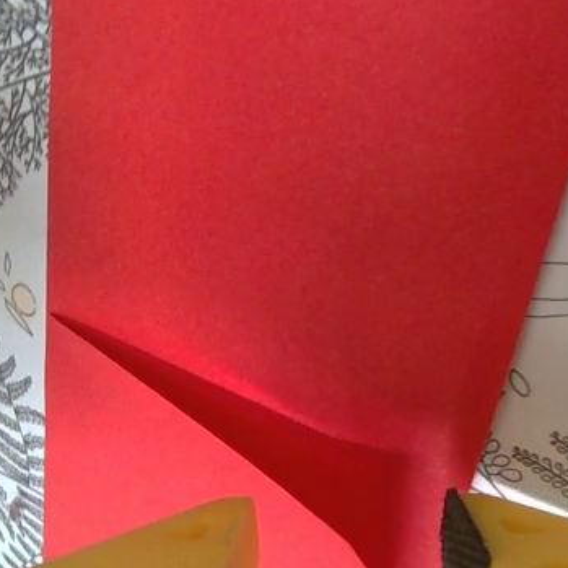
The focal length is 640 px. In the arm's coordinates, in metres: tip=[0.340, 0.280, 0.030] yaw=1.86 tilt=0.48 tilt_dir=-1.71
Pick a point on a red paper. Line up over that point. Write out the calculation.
Red paper: at (321, 93)
Where the gripper would land: (394, 468)
Error right in the image ≈ -0.011 m
Error up in the image ≈ 0.061 m
Image right, in the arm's axes = (cos(yaw), sin(yaw)) = (cos(1.86), sin(1.86)) = (-0.285, 0.958)
Image up, in the arm's axes = (-sin(yaw), cos(yaw)) = (-0.958, -0.285)
Move = error right · image right + error up · image up = -0.011 · (-0.285, 0.958) + 0.061 · (-0.958, -0.285) = (-0.055, -0.028) m
New position = tip + move = (0.340, 0.280) + (-0.055, -0.028) = (0.285, 0.252) m
Distance to move = √((-0.055)² + (-0.028)²) = 0.062 m
Lined up to begin with (within 0.02 m)? 0.062 ≥ 0.02, so no
